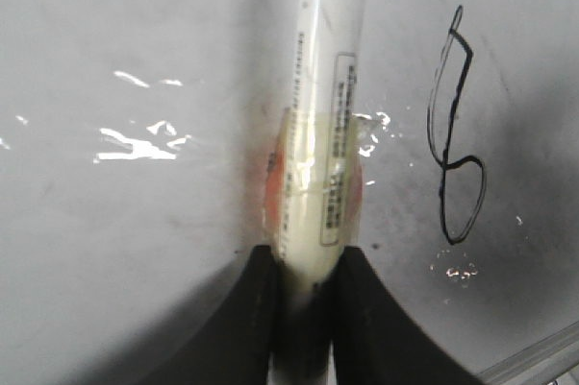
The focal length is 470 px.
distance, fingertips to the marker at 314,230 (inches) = 1
